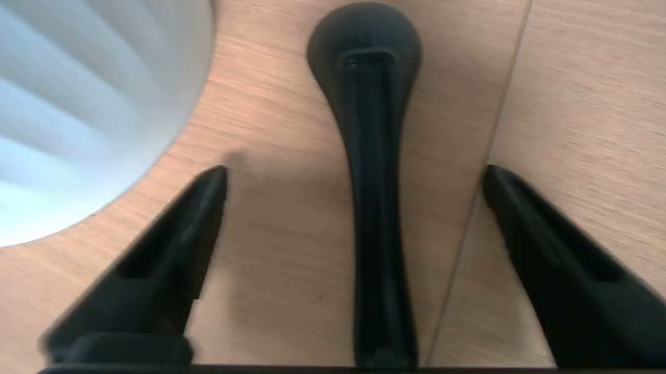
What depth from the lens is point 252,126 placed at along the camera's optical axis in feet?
0.455

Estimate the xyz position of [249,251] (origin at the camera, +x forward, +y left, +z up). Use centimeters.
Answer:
(12.8, 3.1, -2.5)

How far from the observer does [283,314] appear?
0.126 m

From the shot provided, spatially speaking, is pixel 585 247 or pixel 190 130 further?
pixel 190 130

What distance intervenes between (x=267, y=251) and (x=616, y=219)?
13.1cm

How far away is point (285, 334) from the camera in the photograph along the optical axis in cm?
12.5

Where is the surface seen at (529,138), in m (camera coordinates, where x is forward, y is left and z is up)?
(0.130, -0.076, 0.018)

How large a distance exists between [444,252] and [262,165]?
0.078m

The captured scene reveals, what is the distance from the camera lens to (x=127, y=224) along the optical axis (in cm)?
13.8

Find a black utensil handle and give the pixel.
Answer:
(366,62)

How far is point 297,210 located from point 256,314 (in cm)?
4.2

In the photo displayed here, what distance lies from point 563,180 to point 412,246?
0.063 metres

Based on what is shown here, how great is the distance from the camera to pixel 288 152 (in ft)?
0.444

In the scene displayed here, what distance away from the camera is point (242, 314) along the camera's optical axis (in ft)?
0.420

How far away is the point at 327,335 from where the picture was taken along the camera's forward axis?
12.3 centimetres

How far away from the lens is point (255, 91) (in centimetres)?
14.0
